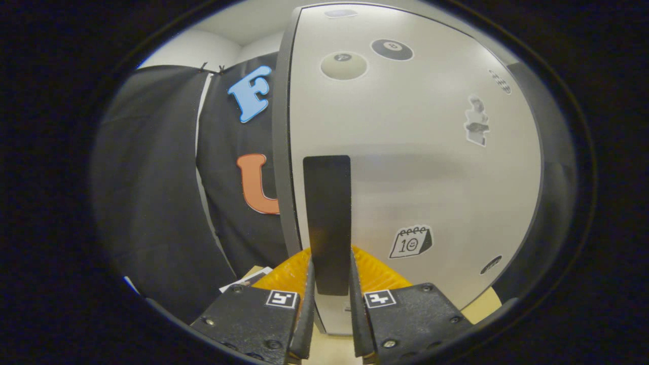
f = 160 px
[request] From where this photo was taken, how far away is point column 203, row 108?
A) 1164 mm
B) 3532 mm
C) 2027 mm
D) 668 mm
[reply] D) 668 mm
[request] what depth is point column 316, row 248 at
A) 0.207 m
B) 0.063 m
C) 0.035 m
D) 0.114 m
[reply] D) 0.114 m
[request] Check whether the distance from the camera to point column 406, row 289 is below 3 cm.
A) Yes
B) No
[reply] B) No
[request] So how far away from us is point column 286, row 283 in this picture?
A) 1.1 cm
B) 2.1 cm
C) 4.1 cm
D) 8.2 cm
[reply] D) 8.2 cm
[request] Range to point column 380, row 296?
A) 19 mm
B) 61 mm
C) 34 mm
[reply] B) 61 mm
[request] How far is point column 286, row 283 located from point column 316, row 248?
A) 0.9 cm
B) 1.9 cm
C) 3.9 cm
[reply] C) 3.9 cm
